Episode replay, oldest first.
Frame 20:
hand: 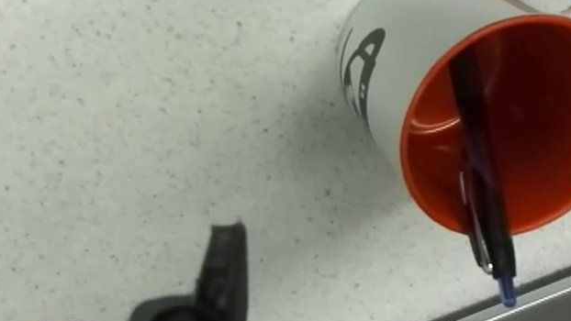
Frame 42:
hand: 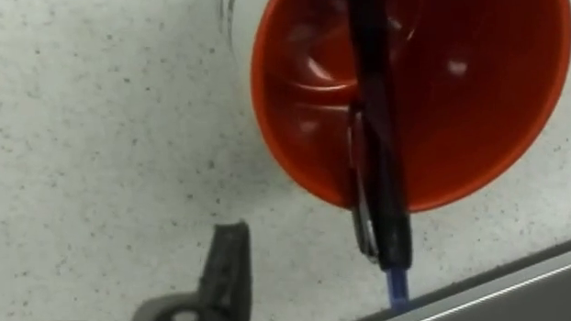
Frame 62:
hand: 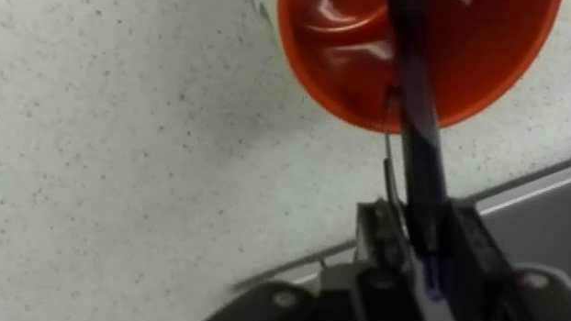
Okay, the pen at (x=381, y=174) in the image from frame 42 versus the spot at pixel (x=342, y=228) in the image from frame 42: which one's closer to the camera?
the pen at (x=381, y=174) in the image from frame 42
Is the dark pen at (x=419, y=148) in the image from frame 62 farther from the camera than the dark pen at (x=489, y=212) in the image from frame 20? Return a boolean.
false
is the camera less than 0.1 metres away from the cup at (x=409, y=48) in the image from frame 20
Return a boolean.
false
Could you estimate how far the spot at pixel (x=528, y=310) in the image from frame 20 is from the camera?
about 0.375 metres
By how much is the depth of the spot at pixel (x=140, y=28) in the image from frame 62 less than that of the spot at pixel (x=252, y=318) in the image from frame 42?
0.041 metres
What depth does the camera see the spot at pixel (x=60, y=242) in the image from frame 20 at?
about 0.333 metres
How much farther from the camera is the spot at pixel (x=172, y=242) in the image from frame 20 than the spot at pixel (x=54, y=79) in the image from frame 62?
0.068 metres
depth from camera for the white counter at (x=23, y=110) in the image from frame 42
about 0.255 metres
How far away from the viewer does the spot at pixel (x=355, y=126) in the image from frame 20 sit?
about 0.331 metres
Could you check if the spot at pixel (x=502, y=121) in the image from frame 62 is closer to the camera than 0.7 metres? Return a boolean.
true
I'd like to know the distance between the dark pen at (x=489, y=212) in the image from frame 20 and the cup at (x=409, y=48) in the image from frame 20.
about 0.066 metres
